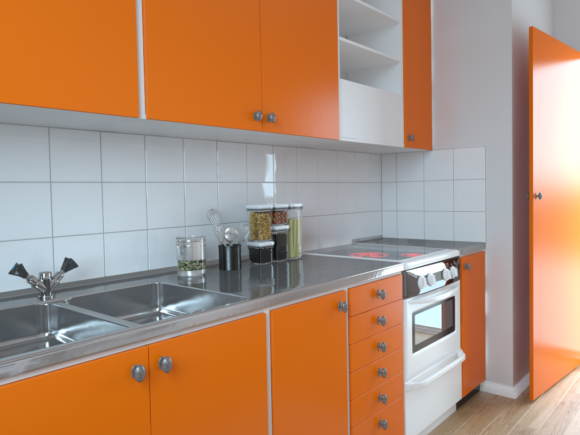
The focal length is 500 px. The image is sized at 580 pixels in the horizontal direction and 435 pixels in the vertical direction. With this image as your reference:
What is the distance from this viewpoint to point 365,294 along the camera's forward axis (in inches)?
75.7

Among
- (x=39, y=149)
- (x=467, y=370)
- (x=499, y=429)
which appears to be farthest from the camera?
(x=467, y=370)

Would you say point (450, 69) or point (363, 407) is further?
point (450, 69)

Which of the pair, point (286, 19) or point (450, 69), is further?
point (450, 69)

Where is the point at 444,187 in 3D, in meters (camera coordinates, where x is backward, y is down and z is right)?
(-3.02, -0.15, 1.02)

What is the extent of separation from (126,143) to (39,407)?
111 cm

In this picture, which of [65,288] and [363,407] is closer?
[65,288]

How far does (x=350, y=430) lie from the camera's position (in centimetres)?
187

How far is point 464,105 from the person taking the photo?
2.93 metres

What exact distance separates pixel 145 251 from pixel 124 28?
0.85 meters

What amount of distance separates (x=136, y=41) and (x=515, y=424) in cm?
245

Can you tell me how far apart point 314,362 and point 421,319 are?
2.65 ft

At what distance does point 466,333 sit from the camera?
2.68 metres

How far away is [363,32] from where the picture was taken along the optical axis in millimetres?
2915

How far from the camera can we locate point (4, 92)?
1.25 metres

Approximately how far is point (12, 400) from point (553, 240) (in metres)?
2.88

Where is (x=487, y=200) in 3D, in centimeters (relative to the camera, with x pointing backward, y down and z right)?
(-286, -7, 121)

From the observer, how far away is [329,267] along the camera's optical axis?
207 cm

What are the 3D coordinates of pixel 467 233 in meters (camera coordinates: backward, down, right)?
(-2.95, 0.12, 1.13)

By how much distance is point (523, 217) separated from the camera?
9.62 ft

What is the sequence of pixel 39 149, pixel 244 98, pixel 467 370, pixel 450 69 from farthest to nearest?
pixel 450 69 → pixel 467 370 → pixel 244 98 → pixel 39 149

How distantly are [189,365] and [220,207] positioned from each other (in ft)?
3.46

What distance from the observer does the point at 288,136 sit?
2125mm
